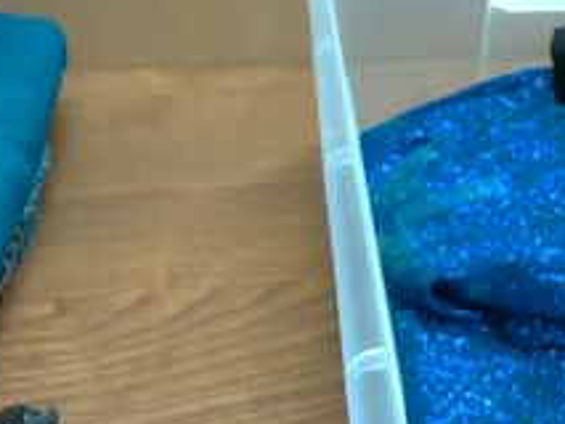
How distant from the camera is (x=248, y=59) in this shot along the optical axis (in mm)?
621

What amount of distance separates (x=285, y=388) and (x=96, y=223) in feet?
0.52

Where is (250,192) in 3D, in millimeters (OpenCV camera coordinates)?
(-15, -11, 475)

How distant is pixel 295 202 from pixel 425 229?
15.8 cm

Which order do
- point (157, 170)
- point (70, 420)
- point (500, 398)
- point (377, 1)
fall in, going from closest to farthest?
point (500, 398) → point (70, 420) → point (377, 1) → point (157, 170)

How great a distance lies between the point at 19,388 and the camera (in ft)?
1.20

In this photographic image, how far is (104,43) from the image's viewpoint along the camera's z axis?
0.61 meters

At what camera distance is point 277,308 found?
392 millimetres

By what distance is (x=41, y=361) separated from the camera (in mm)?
377

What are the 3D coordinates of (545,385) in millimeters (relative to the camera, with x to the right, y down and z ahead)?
(84, 56, 269)

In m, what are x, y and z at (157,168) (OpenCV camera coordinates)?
(-0.066, -0.025, 0.504)

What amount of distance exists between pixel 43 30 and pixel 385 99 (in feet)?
0.65

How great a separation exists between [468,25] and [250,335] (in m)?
0.19

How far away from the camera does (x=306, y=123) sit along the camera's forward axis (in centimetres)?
53.7

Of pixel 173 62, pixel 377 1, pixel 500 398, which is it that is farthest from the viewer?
pixel 173 62

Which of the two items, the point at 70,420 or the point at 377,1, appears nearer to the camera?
the point at 70,420

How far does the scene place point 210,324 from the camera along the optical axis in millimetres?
388

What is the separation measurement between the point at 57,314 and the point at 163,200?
9.4cm

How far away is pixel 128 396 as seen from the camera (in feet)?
1.17

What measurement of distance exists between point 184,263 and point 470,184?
0.512 ft

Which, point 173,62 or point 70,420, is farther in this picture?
point 173,62

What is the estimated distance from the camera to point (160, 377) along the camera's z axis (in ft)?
1.19
